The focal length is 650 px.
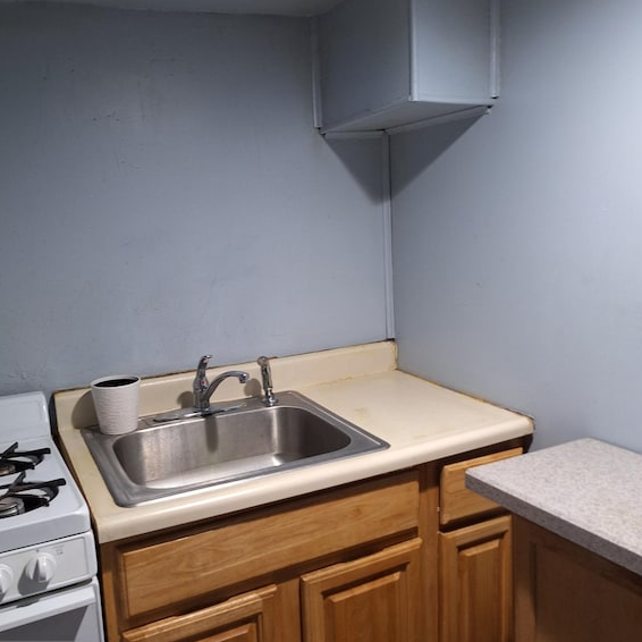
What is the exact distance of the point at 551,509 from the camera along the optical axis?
1145 mm

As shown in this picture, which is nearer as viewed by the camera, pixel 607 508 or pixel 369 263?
pixel 607 508

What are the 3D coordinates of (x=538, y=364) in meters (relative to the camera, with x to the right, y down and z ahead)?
(0.53, 0.11, 1.59)

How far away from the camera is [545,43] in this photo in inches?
57.9

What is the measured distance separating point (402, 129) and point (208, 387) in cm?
96

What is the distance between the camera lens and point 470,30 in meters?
1.57

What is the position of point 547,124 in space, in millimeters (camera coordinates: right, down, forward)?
(520, -453, 1487)

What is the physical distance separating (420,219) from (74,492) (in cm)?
122

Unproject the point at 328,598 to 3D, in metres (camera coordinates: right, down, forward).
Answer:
(0.02, 0.61, 1.44)

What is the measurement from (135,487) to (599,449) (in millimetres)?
988

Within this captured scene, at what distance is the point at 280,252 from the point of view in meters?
1.94

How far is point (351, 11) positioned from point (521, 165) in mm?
628

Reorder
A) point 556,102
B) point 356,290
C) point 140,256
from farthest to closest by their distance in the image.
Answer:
point 356,290 > point 140,256 > point 556,102

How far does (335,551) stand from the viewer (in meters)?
1.43

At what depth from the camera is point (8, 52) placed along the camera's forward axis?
61.7 inches

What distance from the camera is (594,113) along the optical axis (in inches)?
54.1

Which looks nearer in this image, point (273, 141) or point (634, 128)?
point (634, 128)

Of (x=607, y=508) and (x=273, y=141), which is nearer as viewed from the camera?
(x=607, y=508)

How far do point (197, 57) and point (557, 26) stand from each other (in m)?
0.93

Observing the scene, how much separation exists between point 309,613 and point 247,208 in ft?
3.57

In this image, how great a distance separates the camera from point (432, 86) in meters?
1.54

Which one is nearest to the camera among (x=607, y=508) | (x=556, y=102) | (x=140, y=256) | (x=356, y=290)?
(x=607, y=508)

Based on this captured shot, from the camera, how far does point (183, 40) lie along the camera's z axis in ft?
5.72
